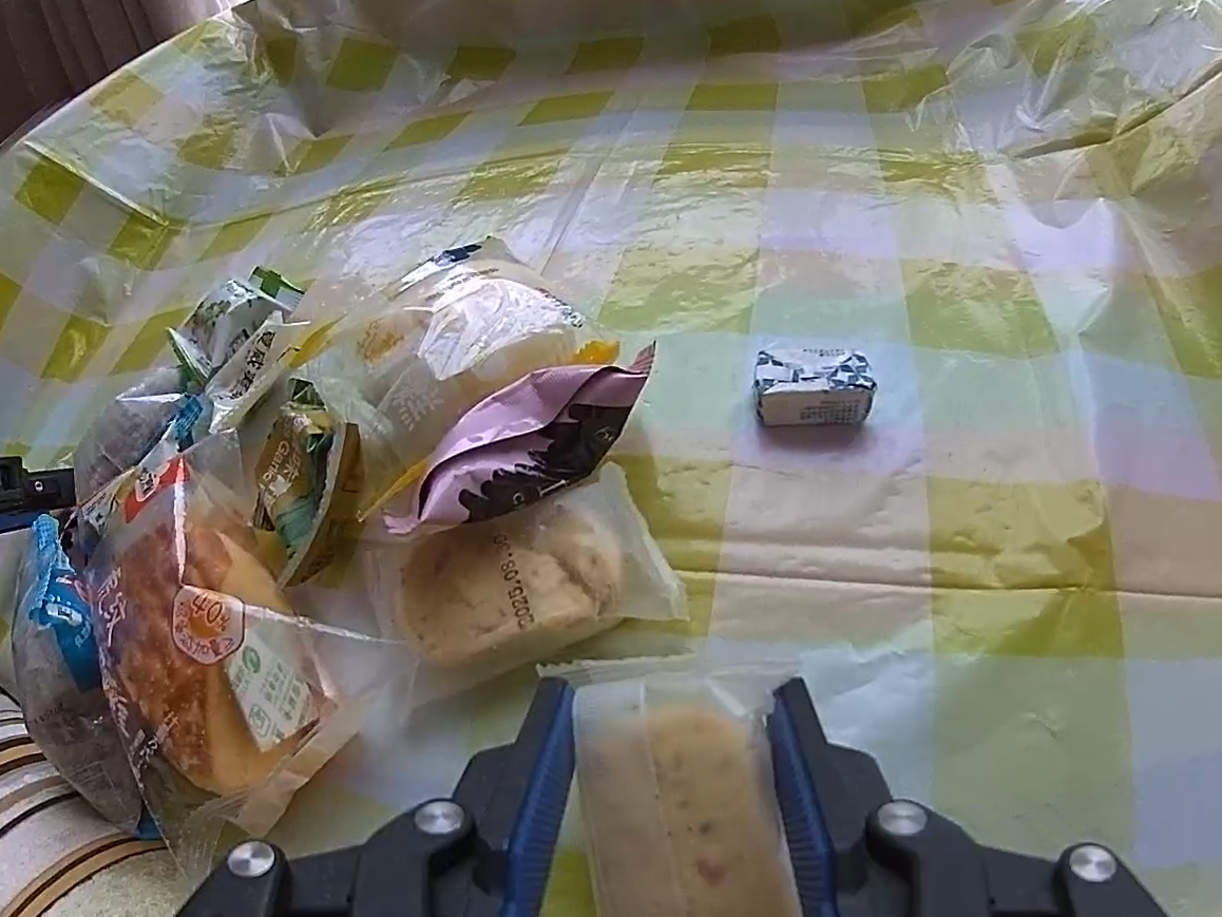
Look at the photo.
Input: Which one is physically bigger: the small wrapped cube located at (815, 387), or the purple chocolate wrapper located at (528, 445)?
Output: the purple chocolate wrapper
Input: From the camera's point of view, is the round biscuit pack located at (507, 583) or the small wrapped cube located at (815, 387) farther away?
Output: the small wrapped cube
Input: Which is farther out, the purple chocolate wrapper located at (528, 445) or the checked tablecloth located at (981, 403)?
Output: the checked tablecloth
